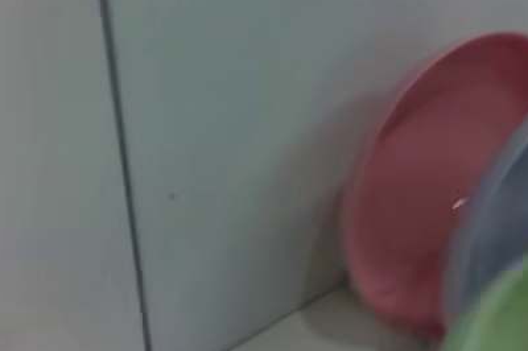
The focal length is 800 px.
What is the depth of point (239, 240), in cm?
50.0
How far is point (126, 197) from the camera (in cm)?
42.8
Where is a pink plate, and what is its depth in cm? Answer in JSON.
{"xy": [436, 136], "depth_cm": 51.7}
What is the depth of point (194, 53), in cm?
41.7
